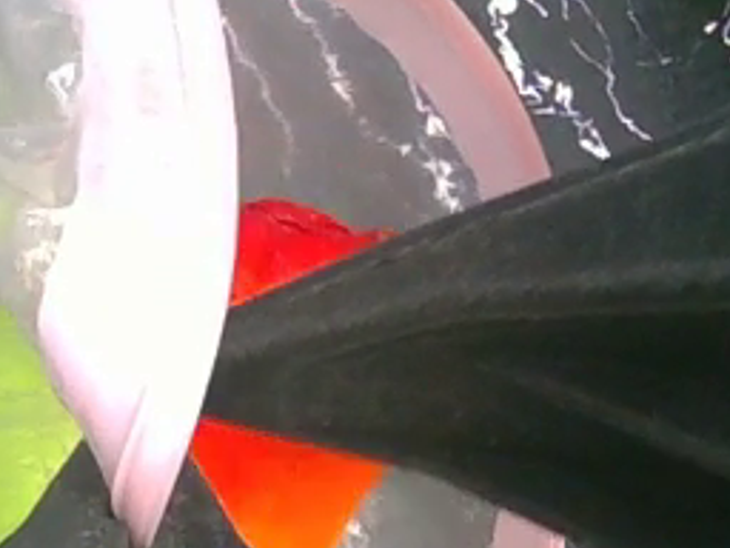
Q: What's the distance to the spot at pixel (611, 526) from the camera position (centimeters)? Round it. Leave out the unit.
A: 13
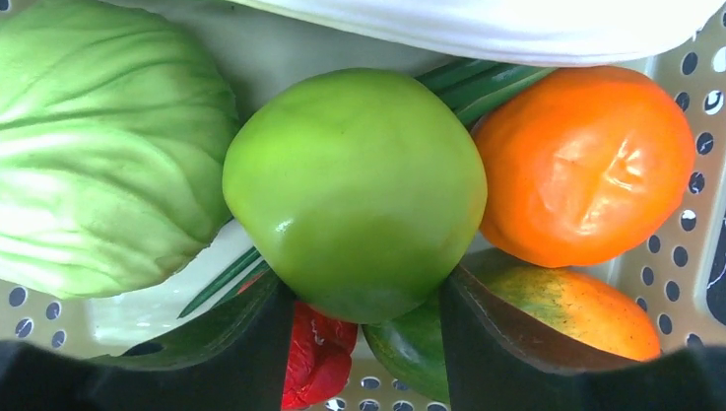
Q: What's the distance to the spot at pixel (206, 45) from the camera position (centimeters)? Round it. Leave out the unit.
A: 19
